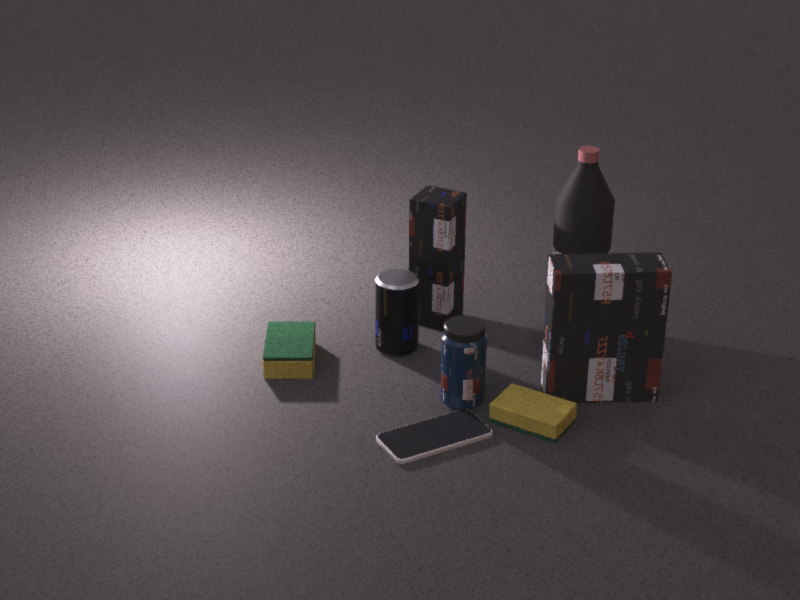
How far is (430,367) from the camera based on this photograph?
2.03m

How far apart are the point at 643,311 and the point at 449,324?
270mm

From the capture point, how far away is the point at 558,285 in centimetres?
184.9

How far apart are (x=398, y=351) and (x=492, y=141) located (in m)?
0.95

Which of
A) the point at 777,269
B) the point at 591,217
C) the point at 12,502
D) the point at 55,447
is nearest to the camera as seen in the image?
the point at 12,502

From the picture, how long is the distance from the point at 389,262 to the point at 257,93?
37.57 inches

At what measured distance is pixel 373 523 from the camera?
1684 millimetres

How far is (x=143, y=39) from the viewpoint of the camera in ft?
11.57

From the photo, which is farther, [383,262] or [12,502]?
[383,262]

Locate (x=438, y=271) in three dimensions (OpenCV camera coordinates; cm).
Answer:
(6.0, -4.4, 208.4)

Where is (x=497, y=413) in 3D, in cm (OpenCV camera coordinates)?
(13.6, 15.8, 187.8)

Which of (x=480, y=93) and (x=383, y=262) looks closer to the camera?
(x=383, y=262)

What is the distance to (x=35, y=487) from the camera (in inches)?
68.80

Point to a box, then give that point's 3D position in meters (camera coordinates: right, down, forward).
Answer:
(605, 326), at (0.287, 0.037, 1.883)

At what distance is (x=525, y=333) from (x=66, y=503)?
0.77m

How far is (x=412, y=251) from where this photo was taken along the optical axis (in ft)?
6.86

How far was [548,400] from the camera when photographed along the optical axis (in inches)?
74.30

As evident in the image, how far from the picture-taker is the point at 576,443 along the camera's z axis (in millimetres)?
1847
